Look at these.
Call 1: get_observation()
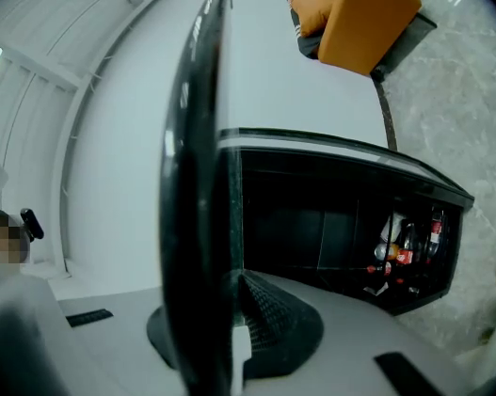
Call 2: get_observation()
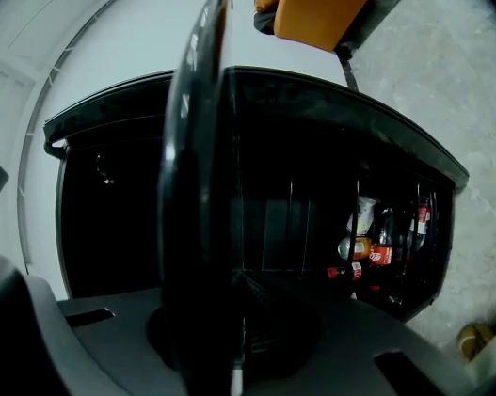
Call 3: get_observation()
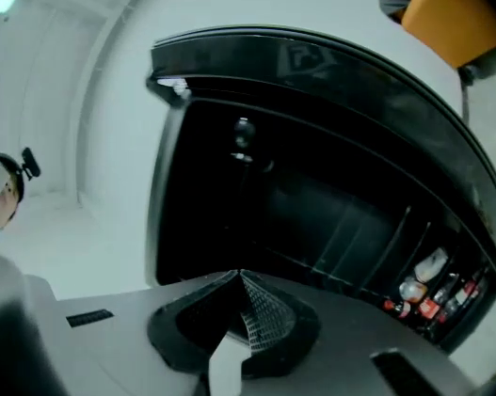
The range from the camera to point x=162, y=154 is 16.5 centimetres.
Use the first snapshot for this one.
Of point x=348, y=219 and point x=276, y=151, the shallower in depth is point x=276, y=151.
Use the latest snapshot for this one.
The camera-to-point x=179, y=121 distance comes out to 15.1 centimetres.
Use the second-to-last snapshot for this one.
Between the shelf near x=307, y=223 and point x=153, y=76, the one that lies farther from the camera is the shelf near x=307, y=223.
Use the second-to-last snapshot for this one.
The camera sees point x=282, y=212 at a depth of 45.0 centimetres.
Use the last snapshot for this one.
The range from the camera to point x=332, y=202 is 38.0 centimetres.
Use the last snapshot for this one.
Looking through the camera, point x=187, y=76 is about 10.8 centimetres away.
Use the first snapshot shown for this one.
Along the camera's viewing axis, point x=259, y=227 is 58.4 centimetres out.
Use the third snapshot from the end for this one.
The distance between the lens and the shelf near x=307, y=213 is 56.7 centimetres.
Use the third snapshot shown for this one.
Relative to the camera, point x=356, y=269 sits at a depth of 40.1 centimetres.
